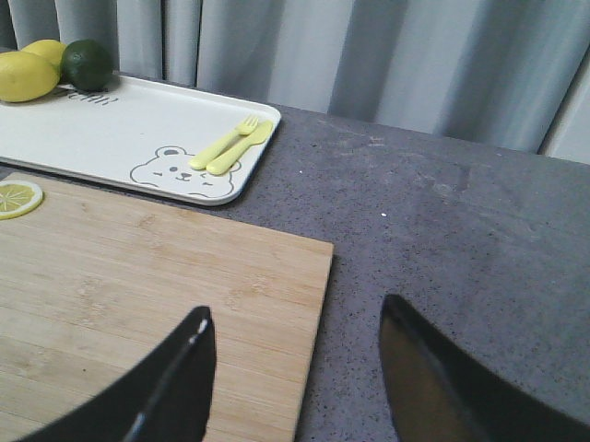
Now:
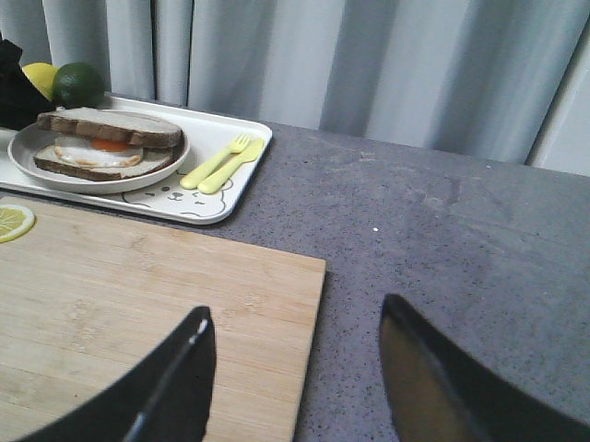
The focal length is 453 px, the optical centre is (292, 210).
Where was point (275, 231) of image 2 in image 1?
[282, 214]
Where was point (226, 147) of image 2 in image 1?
[234, 129]
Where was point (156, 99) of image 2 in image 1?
[164, 79]
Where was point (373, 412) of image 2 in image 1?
[379, 395]
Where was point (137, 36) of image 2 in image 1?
[147, 14]
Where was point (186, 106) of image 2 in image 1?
[195, 86]
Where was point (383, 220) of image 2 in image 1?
[391, 205]
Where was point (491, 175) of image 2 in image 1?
[502, 163]
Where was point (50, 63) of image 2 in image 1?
[58, 40]
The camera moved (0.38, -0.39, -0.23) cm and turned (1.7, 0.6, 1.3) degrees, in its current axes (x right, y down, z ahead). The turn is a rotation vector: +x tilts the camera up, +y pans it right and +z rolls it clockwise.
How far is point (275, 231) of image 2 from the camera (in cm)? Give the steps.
Same point in image 1: (282, 214)
Lens distortion: small
Without the rotation = (282, 214) rotated by (-1.7, -0.6, -1.3) degrees = (277, 228)
Shift in y = 228 − 231 = -3 px, too small to triangulate
Depth ≈ 48.0 cm
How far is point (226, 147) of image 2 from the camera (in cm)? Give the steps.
Same point in image 1: (234, 129)
Lens distortion: small
Without the rotation = (234, 129) rotated by (-1.7, -0.6, -1.3) degrees = (228, 144)
Shift in y = 144 − 147 = -3 px, too small to triangulate
Depth ≈ 60.7 cm
